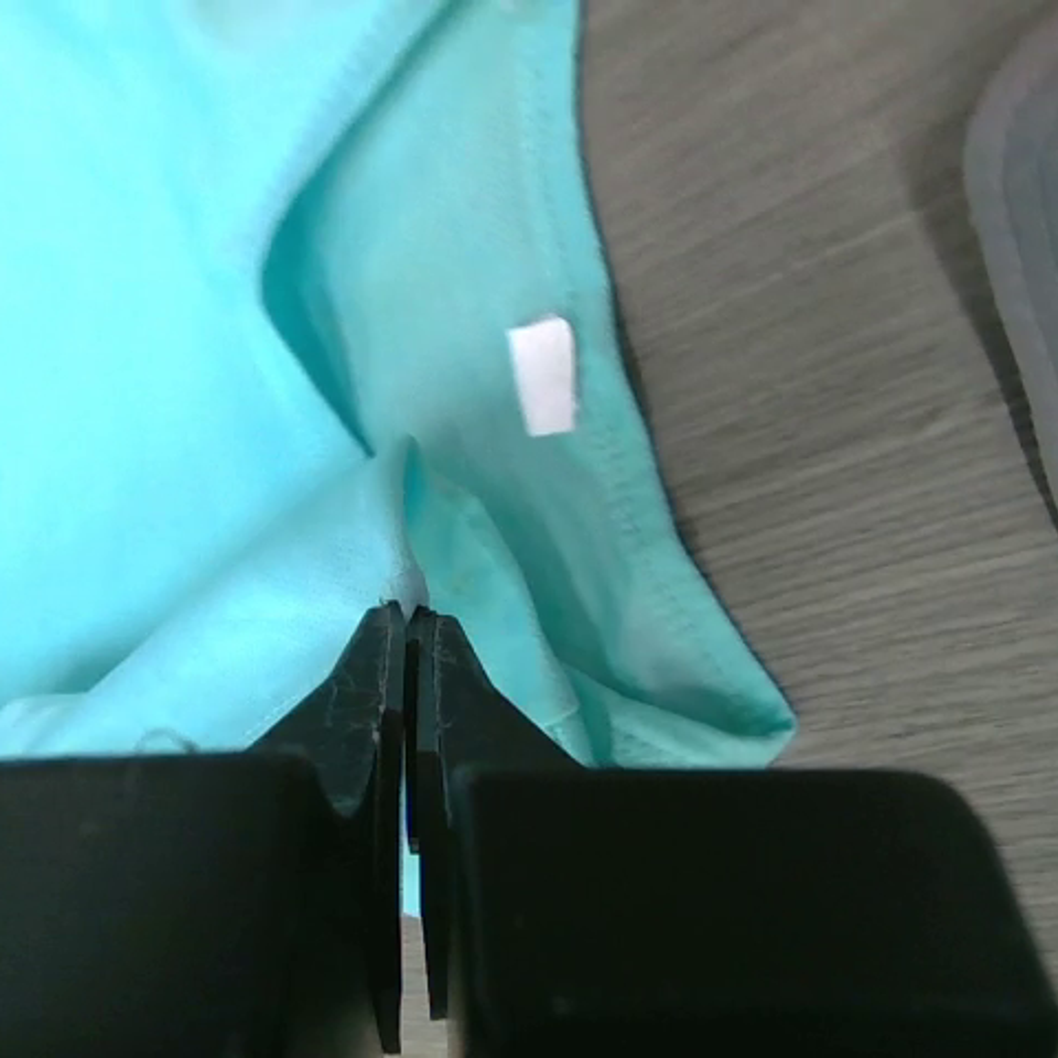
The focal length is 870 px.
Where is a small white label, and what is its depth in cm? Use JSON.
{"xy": [545, 375], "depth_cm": 19.6}
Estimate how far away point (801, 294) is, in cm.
17.1
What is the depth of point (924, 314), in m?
0.162
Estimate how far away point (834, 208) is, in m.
0.165
